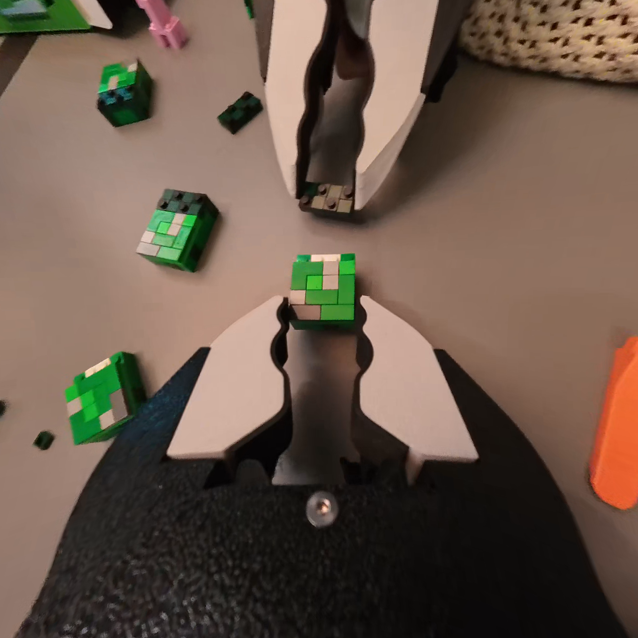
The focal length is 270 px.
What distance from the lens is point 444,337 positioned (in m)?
0.14

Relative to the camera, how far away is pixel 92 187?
0.22 meters

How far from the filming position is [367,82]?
0.667ft

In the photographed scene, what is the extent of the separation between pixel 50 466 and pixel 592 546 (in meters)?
0.27

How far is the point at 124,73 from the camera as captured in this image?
224 millimetres

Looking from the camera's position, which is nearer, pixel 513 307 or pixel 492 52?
pixel 513 307

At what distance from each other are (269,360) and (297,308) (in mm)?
49

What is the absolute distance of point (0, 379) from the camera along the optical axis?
0.18 m

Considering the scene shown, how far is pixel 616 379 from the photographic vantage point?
0.12 meters

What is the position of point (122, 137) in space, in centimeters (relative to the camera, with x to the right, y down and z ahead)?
(-16.4, -15.0, 22.8)

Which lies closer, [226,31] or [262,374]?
[262,374]

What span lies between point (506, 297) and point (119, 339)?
231mm

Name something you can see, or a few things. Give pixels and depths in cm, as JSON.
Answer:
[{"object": "green cube", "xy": [323, 293], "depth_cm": 13.4}]

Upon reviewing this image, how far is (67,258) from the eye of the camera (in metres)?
0.20

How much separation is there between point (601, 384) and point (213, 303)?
0.680 feet

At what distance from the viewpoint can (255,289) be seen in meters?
0.17

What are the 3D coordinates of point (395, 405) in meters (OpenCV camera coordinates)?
(0.021, 0.023, 0.074)

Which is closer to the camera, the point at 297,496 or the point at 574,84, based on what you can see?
the point at 297,496
